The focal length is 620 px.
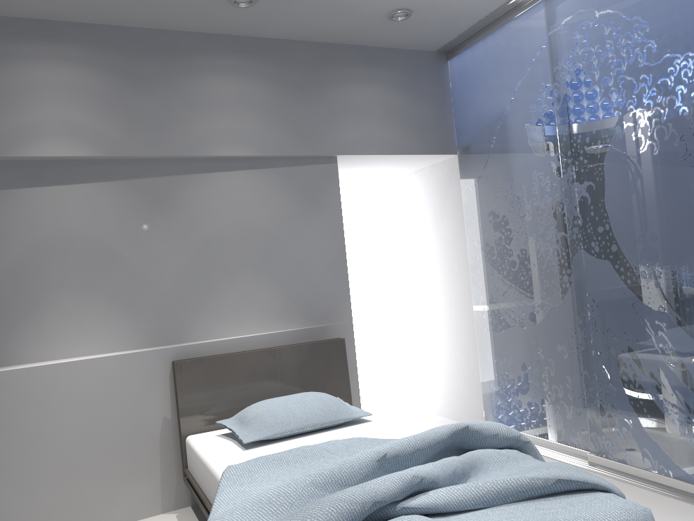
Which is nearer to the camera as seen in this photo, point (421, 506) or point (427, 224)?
point (421, 506)

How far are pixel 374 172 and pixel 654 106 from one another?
7.65ft

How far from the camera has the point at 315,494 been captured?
202 cm

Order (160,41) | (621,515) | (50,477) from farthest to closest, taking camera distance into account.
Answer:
(160,41)
(50,477)
(621,515)

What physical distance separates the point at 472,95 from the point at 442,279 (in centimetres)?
140

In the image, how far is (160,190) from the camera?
366 cm

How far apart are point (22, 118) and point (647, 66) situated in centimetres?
318

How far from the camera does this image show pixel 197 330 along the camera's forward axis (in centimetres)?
369

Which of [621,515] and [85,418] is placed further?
[85,418]

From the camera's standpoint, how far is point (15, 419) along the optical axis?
3.08 metres

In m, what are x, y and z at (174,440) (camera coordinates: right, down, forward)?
(-0.96, 1.00, 3.47)

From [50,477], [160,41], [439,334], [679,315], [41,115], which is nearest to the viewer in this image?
[679,315]

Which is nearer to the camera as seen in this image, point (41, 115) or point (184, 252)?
point (41, 115)

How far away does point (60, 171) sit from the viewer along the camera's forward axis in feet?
11.3

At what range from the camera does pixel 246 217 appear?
152 inches

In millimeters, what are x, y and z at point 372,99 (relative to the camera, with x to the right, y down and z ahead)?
(174, -1092, 4237)

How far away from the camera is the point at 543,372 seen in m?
3.83

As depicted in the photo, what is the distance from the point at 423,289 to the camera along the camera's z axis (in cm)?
512

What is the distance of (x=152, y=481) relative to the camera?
339 cm

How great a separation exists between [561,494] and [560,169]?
2128mm

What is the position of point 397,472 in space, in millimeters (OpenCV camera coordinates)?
(154, 652, 1906)

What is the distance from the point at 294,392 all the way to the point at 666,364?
198 cm

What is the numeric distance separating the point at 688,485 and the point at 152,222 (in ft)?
10.2
